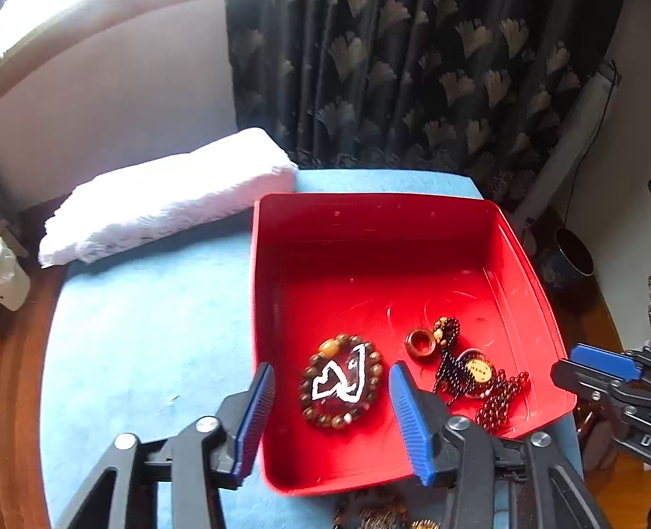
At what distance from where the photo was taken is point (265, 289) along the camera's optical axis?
9.66 inches

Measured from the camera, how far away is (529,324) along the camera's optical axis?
8.95 inches

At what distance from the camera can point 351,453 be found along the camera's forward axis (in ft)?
0.609

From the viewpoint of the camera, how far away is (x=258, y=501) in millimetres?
157

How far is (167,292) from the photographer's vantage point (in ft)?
0.835

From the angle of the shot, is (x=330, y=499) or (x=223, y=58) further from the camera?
(x=223, y=58)

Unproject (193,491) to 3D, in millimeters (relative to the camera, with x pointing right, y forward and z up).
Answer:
(-30, 44, -49)

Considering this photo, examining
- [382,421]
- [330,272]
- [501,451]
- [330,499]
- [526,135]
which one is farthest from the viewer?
[526,135]

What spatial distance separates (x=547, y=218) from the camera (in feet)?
3.156

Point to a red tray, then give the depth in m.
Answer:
(378, 237), 0.307 m

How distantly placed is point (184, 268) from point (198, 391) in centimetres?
12.7

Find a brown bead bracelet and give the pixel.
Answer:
(342,382)

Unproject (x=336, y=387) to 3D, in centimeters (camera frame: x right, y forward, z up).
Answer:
(0.8, 19.9, -9.1)

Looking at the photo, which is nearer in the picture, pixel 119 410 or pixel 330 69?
pixel 119 410

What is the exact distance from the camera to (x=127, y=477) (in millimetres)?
43

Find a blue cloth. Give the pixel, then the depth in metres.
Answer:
[143, 331], 0.228 metres

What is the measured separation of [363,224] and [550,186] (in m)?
1.007

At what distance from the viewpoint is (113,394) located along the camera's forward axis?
188 mm

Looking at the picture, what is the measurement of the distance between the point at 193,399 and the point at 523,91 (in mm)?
1207

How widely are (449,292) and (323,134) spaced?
667 mm

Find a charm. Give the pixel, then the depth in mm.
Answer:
(378, 528), 144 mm
